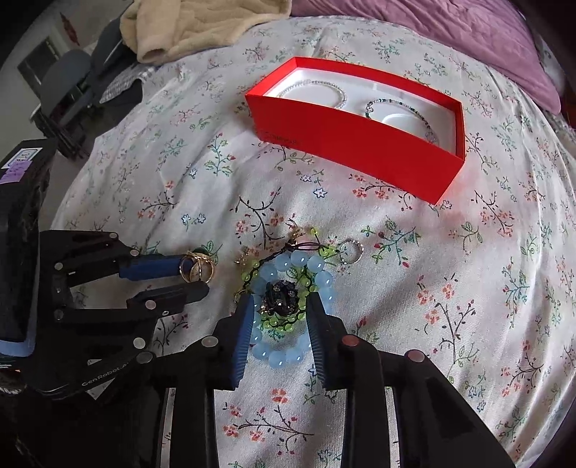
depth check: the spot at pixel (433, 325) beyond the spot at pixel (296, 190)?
nope
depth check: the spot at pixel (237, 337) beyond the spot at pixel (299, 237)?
nope
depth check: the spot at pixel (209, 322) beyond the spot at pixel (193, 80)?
nope
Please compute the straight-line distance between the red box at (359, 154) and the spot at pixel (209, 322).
6.7 inches
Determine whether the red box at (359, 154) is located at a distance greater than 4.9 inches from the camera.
yep
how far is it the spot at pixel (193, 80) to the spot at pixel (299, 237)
17.2 inches
